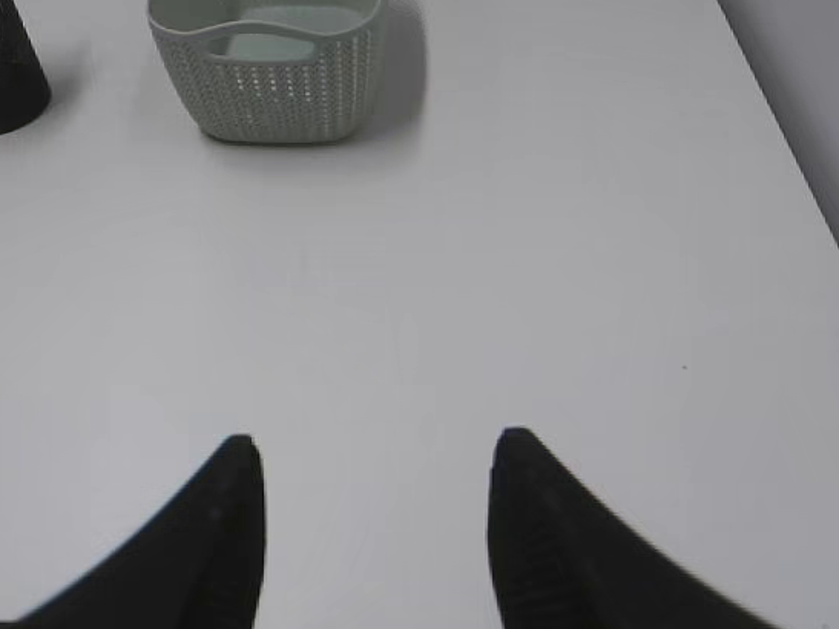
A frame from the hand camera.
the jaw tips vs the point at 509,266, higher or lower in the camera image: lower
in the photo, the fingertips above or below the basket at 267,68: below
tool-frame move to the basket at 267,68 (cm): left 6 / up 3 / forward 38
